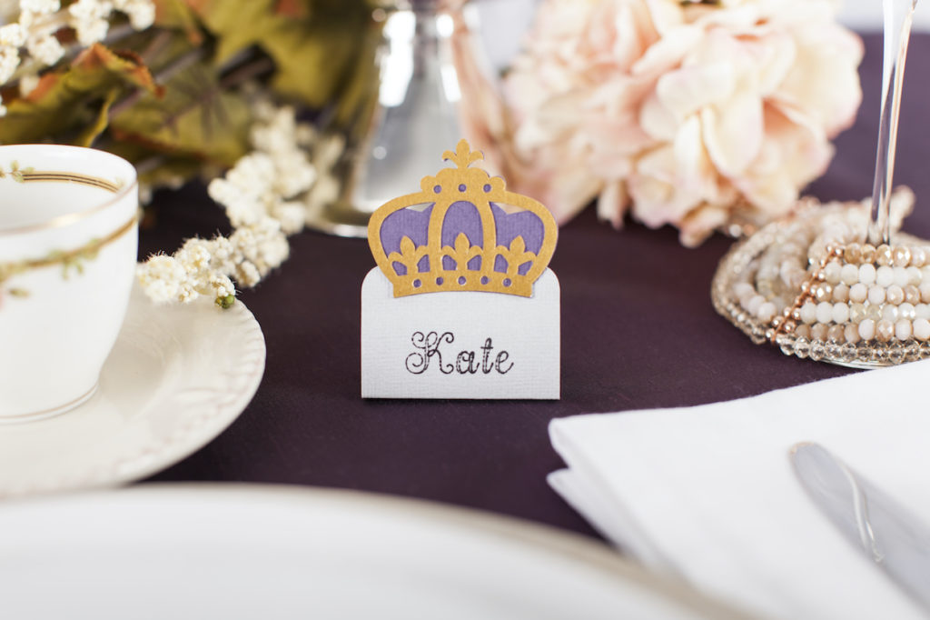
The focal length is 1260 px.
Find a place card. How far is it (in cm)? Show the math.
Pixel: (460, 293)
Endpoints: (457, 396), (466, 142)
Apparent size = √((466 − 457)² + (396 − 142)²) = 254 px
True size ≈ 6.6 cm
Distance from the camera = focal length × true size ÷ apparent size = 1260 × 6.6 ÷ 254 = 32.7 cm
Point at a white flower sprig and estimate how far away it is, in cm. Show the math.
Pixel: (249, 214)
Endpoints: (184, 301), (309, 125)
Apparent size = √((309 − 184)² + (301 − 125)²) = 216 px
True size ≈ 6.4 cm
Distance from the camera = focal length × true size ÷ apparent size = 1260 × 6.4 ÷ 216 = 37.3 cm
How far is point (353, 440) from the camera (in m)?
0.32
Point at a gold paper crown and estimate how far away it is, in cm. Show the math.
Pixel: (463, 249)
Endpoints: (369, 233), (556, 236)
Apparent size = √((556 − 369)² + (236 − 233)²) = 187 px
True size ≈ 4.8 cm
Distance from the camera = focal length × true size ÷ apparent size = 1260 × 4.8 ÷ 187 = 32.3 cm
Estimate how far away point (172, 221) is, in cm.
44.5
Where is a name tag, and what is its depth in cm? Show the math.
Pixel: (460, 343)
Endpoints: (361, 341), (558, 345)
Apparent size = √((558 − 361)² + (345 − 341)²) = 197 px
True size ≈ 5.1 cm
Distance from the camera = focal length × true size ÷ apparent size = 1260 × 5.1 ÷ 197 = 32.6 cm
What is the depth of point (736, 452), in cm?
29.4
